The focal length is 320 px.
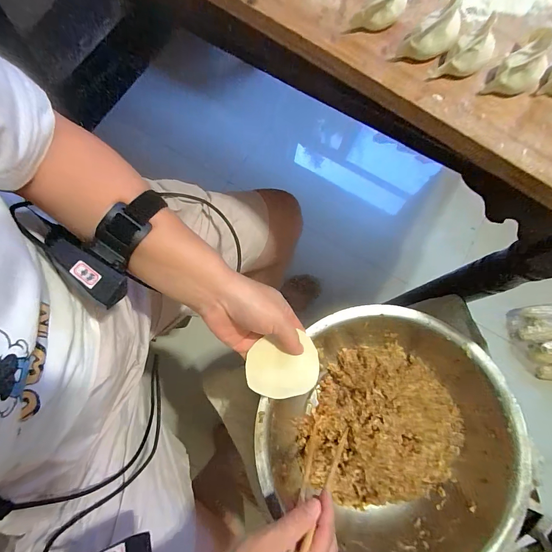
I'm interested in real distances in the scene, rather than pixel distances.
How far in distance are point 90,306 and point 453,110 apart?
0.379 m

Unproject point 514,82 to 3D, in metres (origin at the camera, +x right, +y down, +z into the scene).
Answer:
(0.183, -0.148, 0.264)

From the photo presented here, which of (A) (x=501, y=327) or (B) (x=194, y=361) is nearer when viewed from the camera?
(B) (x=194, y=361)

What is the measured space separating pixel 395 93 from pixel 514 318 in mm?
1001

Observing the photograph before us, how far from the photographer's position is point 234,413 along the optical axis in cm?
49.9

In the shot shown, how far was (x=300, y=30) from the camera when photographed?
278 mm

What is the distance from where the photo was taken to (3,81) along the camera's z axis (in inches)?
8.32

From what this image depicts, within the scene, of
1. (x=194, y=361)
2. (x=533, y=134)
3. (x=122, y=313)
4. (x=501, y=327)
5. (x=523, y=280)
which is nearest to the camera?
(x=533, y=134)

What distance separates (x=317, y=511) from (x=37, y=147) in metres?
0.408

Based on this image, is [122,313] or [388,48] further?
[122,313]

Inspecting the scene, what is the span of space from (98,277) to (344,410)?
38.1 cm

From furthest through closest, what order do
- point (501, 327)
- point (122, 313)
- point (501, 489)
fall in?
1. point (501, 327)
2. point (501, 489)
3. point (122, 313)

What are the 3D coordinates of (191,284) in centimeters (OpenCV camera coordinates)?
(-8.1, 1.0, 29.5)

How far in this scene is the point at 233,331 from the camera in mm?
328

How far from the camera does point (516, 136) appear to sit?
0.263 metres

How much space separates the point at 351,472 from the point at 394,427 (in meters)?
0.087

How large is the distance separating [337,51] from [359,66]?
2.2cm

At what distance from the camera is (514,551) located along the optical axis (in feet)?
1.670

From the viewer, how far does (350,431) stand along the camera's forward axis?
1.471 feet

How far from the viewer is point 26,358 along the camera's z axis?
21.1 cm

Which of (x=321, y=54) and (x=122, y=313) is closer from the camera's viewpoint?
(x=321, y=54)

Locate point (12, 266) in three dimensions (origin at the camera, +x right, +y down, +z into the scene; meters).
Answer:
(-0.192, -0.006, 0.218)

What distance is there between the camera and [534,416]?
3.841 ft
